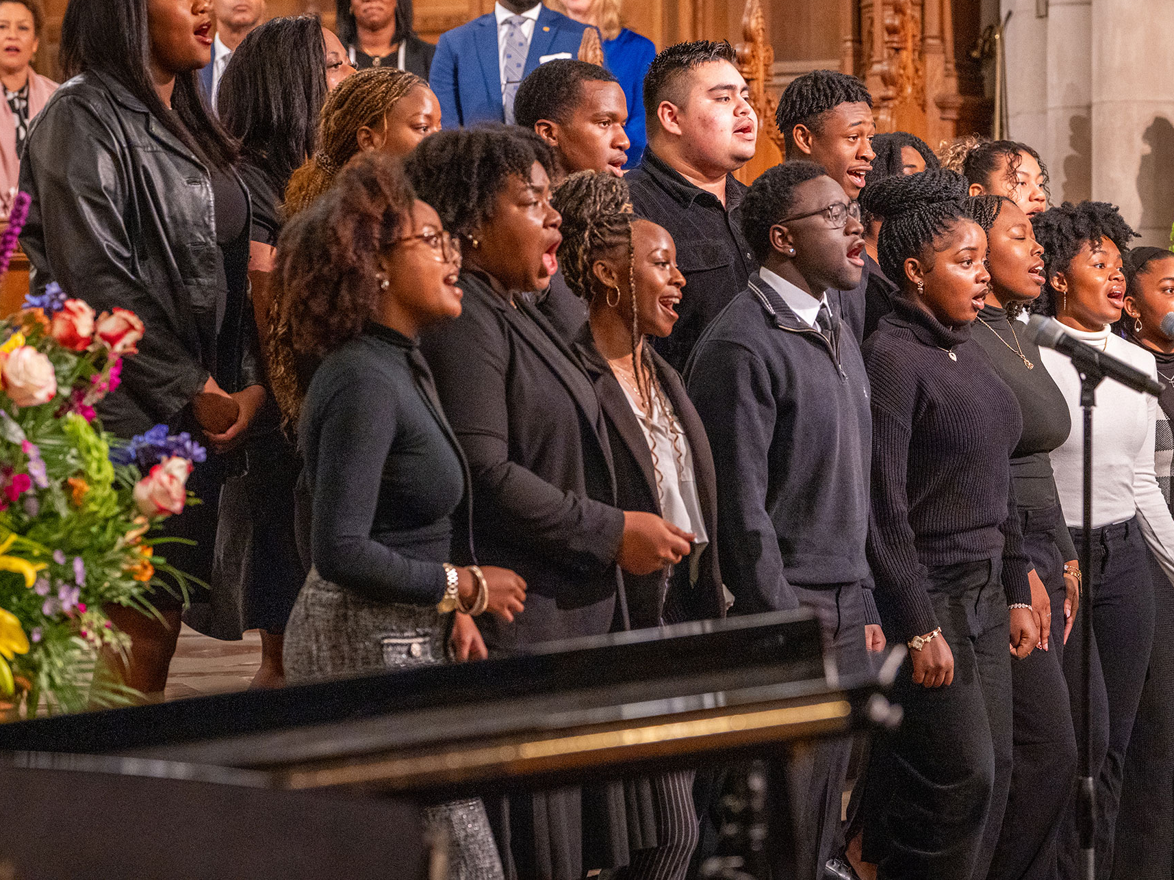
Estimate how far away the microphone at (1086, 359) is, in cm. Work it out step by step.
Edges: (1028, 319), (1159, 396)
Real size across the line of sight ≈ 28.0 cm
Size in the image = √((1159 − 1028)² + (396 − 319)²) = 152 px
Focal length ≈ 3750 px
Depth = focal length × real size ÷ size in the image = 3750 × 28.0 ÷ 152 = 690.8 cm
